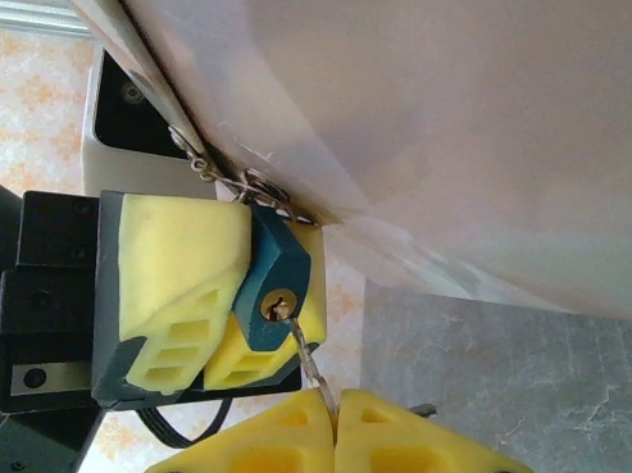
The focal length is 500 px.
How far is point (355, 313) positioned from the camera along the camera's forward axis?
0.78 meters

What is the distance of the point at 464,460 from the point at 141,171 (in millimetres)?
155

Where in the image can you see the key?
(312, 365)

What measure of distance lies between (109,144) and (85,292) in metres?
0.05

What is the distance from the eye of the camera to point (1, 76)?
2.560 ft

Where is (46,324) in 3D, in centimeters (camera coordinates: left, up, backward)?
(8.2, -2.7, -15.5)

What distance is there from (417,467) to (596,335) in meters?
0.17

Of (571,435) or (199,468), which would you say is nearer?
(199,468)

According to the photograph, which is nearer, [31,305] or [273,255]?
[273,255]

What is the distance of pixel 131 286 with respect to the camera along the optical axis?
4.37 inches

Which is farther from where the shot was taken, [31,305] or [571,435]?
[571,435]

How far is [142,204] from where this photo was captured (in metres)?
0.11

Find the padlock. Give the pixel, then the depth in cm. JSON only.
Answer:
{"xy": [273, 268], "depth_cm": 10.2}

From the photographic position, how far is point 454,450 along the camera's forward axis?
0.225 feet

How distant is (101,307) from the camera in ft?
0.43

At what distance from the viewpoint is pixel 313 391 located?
3.50 inches

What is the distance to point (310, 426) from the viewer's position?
77mm

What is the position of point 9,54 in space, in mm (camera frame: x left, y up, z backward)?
(473, 281, -785)

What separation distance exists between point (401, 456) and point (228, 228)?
5.7cm
